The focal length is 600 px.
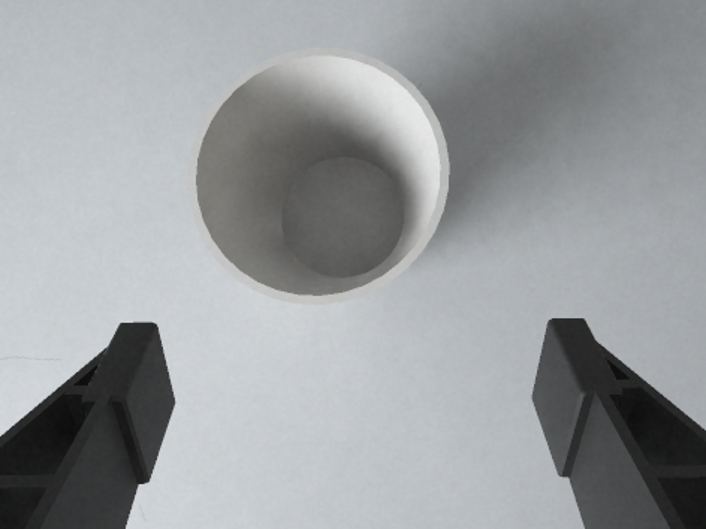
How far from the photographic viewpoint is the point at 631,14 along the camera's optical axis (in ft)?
0.91

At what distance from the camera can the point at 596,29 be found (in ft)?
0.91

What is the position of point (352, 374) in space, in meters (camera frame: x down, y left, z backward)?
(0.049, 0.000, -0.270)

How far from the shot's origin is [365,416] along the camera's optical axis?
26.7 cm

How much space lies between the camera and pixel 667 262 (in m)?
0.26

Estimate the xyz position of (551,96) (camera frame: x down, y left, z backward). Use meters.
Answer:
(-0.078, -0.092, -0.276)

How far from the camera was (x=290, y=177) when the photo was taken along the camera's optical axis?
0.902ft

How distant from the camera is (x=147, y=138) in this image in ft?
0.96

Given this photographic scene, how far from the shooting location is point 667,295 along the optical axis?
0.26 metres

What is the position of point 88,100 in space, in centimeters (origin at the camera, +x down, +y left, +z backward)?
(-8.1, 13.0, -30.0)

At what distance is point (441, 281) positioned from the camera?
27.1 centimetres

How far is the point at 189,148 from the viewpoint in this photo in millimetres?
291

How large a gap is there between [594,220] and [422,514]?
0.15 metres
